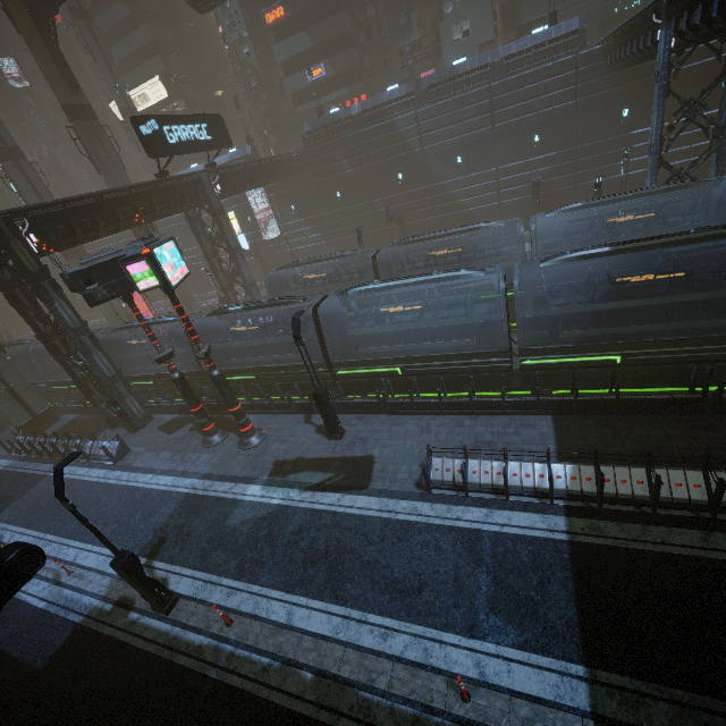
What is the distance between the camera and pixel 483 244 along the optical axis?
111ft

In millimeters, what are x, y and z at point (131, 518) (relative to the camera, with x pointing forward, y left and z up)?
(15023, 9601, -6455)

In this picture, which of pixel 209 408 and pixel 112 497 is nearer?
pixel 112 497

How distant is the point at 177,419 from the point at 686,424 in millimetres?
23344

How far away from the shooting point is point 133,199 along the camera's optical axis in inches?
831

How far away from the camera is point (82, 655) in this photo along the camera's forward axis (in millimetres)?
10602

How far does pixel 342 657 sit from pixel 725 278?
54.1 ft

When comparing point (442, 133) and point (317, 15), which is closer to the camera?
point (442, 133)

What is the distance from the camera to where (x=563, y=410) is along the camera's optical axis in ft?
43.4

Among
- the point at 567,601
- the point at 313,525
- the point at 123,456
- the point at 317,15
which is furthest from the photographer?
the point at 317,15

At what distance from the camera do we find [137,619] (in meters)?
11.1

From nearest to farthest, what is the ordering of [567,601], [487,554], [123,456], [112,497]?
1. [567,601]
2. [487,554]
3. [112,497]
4. [123,456]

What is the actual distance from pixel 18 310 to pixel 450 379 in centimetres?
2189

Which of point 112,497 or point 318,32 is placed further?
point 318,32

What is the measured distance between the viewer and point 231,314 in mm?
34188

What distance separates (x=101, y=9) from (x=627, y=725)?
76.0 metres

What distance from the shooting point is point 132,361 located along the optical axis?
2533 cm

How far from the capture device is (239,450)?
16.9m

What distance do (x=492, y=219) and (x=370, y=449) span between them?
1113 inches

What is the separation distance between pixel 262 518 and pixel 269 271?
3668cm

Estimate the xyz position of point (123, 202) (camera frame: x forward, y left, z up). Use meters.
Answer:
(20.59, 13.61, 9.11)

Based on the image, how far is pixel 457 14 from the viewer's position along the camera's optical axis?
36.1m

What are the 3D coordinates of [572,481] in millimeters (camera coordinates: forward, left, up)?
(10500, -6054, -3429)
